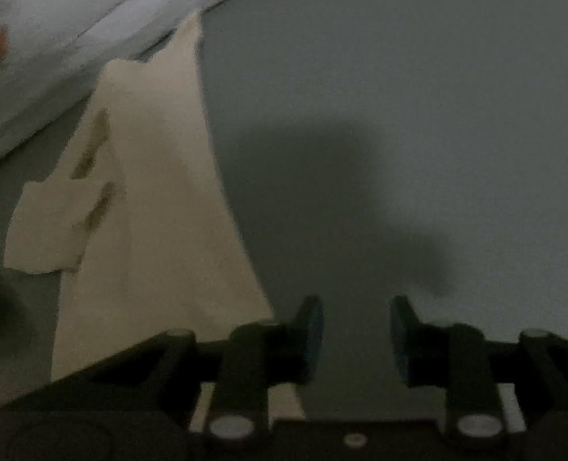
### Which is at less depth: the spot at x=320, y=18 or the spot at x=442, y=244?
spot at x=442, y=244

### Taking depth into account, what's the distance between the spot at x=535, y=64 and the spot at x=432, y=62? Answer in mm. Leave out the unit.
78

### What's the distance to the spot at x=371, y=219 from the camera position? Answer in mm. Leave out the unit.
229

### Please identify which of the spot at x=385, y=262 and the spot at x=432, y=62 is nearest the camera.
spot at x=385, y=262

### How far is the spot at x=388, y=219 to the spot at x=385, y=262? Answer in mm. Leave out the unit.
27

### How far off is the spot at x=442, y=244 from the spot at x=371, y=219? Answer in mm. Leave out the unit.
44

